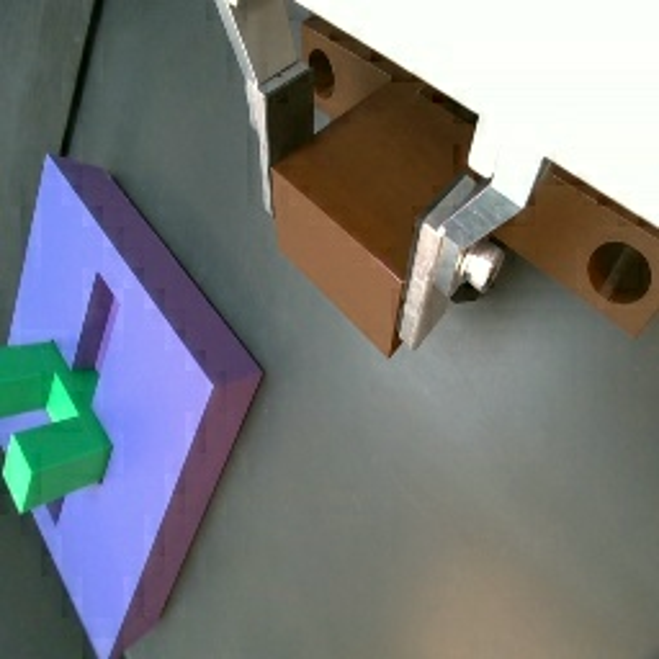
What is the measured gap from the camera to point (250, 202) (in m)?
0.298

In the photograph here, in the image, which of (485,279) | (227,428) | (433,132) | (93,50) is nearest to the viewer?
(485,279)

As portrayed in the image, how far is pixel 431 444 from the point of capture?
238mm

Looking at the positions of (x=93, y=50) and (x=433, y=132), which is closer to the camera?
(x=433, y=132)

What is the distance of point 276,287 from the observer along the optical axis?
29.0 cm

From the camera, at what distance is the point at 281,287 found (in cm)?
28.7

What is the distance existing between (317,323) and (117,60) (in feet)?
0.912

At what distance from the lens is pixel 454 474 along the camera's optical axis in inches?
9.15

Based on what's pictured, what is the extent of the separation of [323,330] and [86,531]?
243mm

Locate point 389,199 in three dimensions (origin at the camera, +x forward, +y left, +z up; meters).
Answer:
(0.151, -0.025, 0.037)

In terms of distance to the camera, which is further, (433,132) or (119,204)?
(119,204)

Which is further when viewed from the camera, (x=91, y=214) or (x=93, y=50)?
(x=93, y=50)

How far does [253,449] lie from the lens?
0.307m

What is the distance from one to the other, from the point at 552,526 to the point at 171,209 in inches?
12.62

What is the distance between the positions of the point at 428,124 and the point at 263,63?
0.245 ft

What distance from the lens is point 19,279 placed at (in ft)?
1.473

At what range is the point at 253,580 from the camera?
0.313 metres

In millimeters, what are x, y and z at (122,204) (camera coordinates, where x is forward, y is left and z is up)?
(347, 173, 83)

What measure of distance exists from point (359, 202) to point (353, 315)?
32 millimetres

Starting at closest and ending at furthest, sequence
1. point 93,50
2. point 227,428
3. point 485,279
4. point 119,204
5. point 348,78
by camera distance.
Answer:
point 485,279
point 348,78
point 227,428
point 119,204
point 93,50

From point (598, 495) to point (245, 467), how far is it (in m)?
0.227

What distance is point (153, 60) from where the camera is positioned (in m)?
0.344

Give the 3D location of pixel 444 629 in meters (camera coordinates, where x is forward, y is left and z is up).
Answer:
(0.239, -0.073, -0.133)
